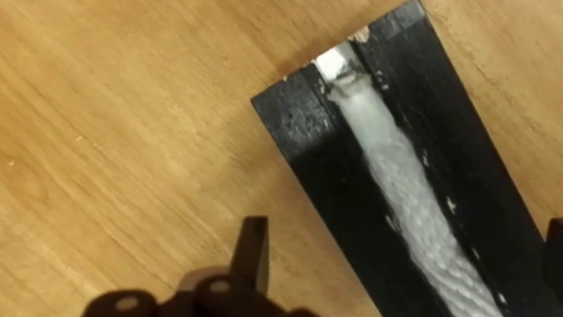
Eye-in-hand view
Going straight from the surface at (349, 312) to the surface at (391, 250) covers 7.8 cm.
The surface at (109, 303) has a depth from the camera of 10.6 cm.
Of the surface at (350, 46) and the surface at (211, 285), the shallower in depth is the surface at (211, 285).
The distance between the lens and the surface at (469, 164) is 18.5 cm.
Between the surface at (391, 250) and the surface at (349, 312), the one that comes first in depth is the surface at (391, 250).
